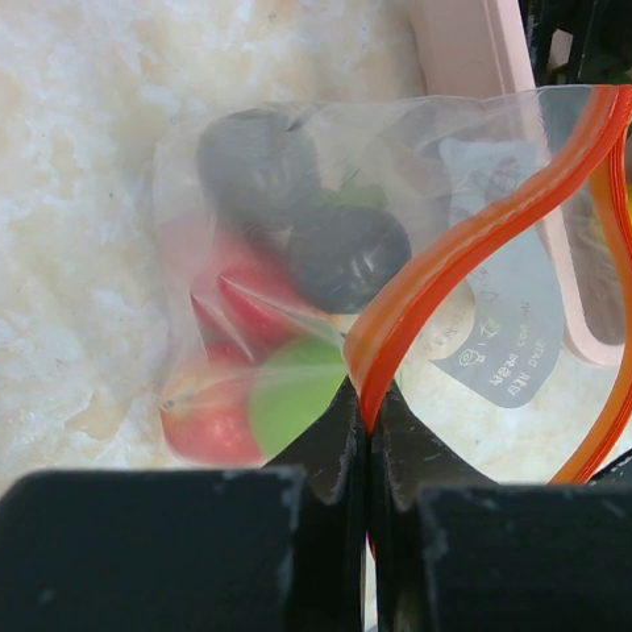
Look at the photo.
10 centimetres of clearance, enough for the leaf-topped dark ball located at (258, 158)? True or false?
True.

Which of these two is further from the camera: the red apple located at (206, 400), the leaf-topped dark ball located at (258, 158)? Use a full sentence.
Between the leaf-topped dark ball located at (258, 158) and the red apple located at (206, 400), the one that lies farther from the camera is the leaf-topped dark ball.

